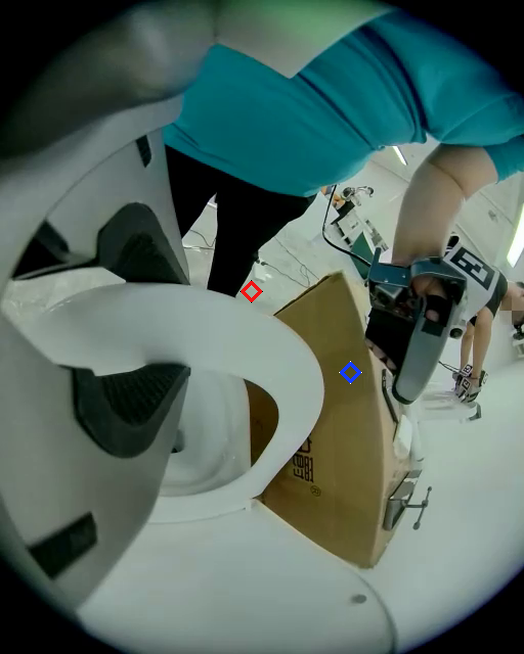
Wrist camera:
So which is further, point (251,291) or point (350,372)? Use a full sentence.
Of point (251,291) and point (350,372), the one sitting further away is point (251,291).
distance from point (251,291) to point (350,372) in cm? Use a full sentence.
The distance separating point (251,291) and point (350,372) is roughly 90.7cm.
